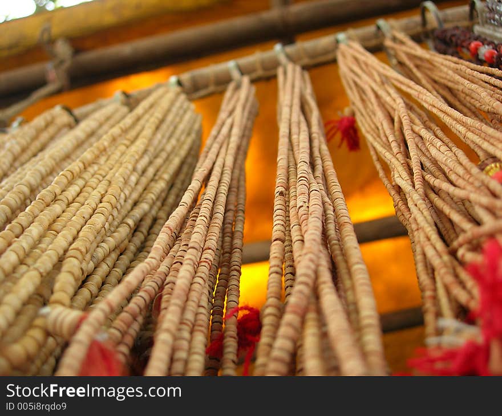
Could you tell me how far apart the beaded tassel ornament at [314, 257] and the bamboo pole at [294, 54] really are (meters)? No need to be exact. 0.30 m.
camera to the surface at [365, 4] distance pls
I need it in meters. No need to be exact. 0.68 m.
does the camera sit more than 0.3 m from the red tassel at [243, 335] Yes.
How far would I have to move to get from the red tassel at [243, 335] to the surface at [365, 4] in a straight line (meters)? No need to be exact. 0.42 m.
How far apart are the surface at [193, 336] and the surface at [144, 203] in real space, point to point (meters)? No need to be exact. 0.12 m.
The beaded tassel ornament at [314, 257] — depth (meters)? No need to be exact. 0.35 m.
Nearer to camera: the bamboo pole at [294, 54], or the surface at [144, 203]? The surface at [144, 203].
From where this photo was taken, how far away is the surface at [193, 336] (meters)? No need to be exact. 0.36 m.
